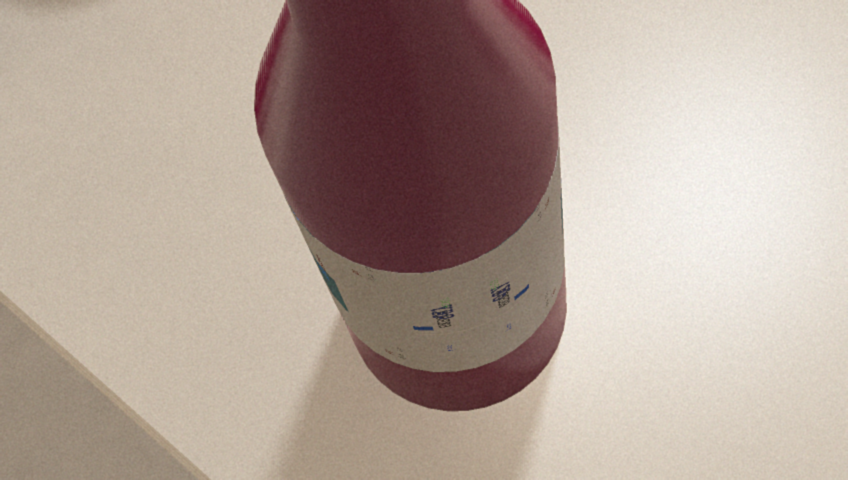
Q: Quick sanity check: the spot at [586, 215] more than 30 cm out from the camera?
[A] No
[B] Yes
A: B
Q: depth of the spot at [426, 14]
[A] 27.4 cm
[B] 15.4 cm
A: A
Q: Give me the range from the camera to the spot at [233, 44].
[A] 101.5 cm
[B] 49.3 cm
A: B
